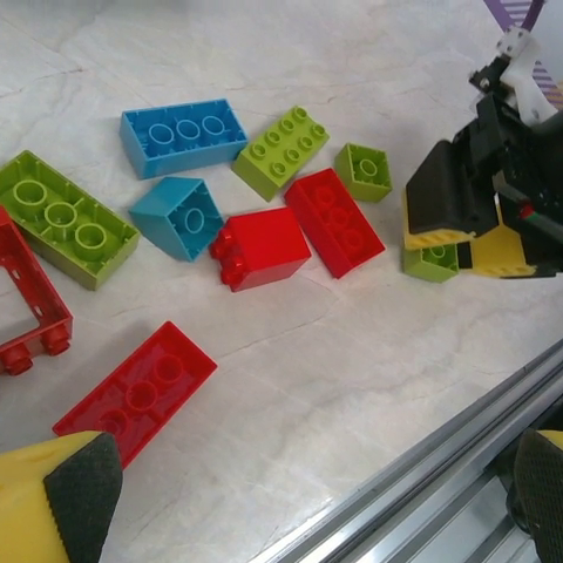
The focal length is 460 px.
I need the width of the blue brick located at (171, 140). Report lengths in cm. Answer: I'd say 3.6 cm.
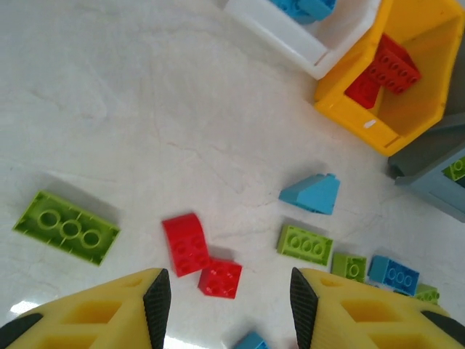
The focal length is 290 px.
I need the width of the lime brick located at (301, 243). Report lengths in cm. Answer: I'd say 3.1 cm.
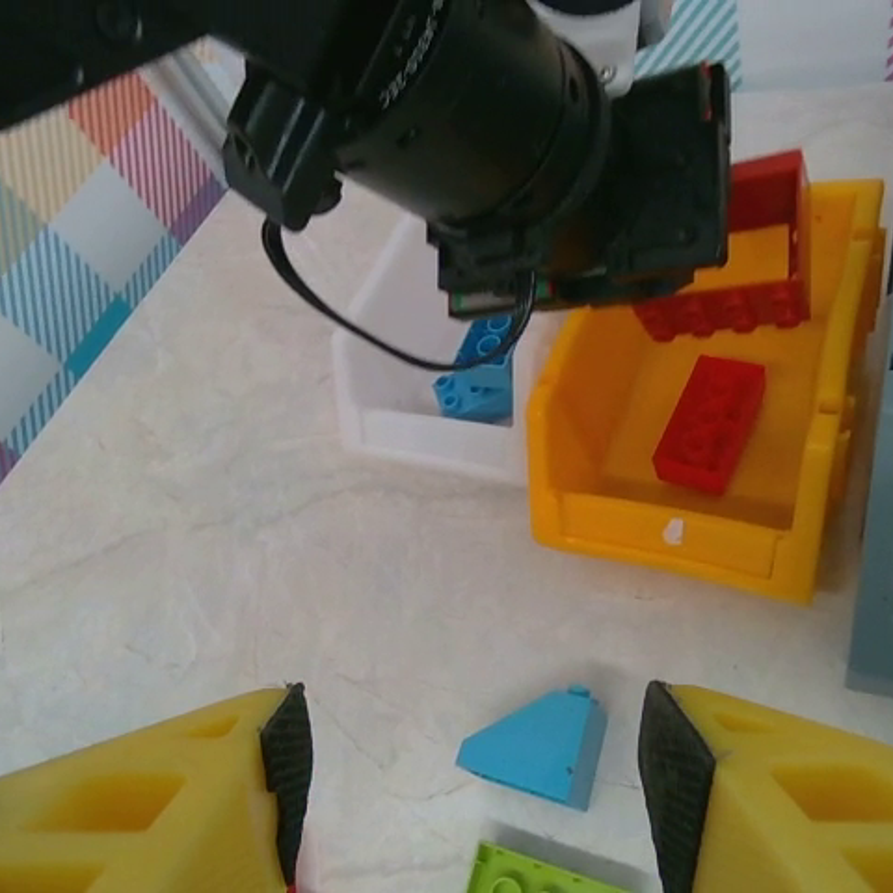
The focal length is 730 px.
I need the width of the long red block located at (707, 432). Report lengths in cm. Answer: I'd say 3.6 cm.
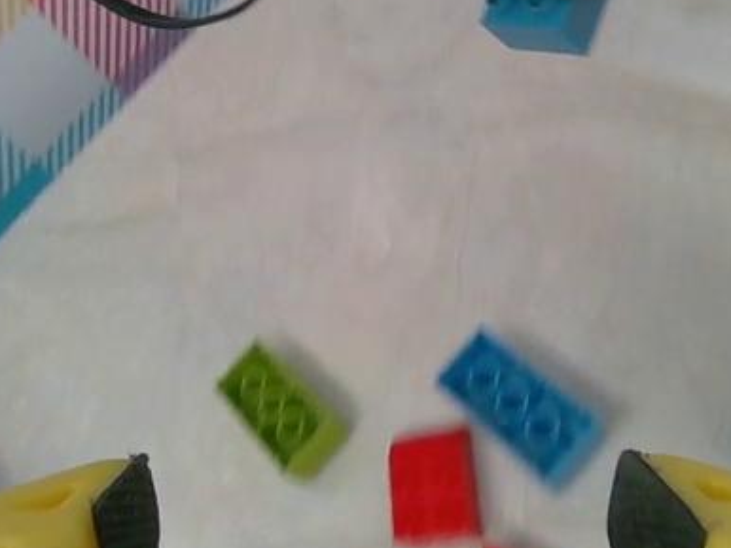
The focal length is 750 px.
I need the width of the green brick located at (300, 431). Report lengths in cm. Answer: I'd say 3.1 cm.
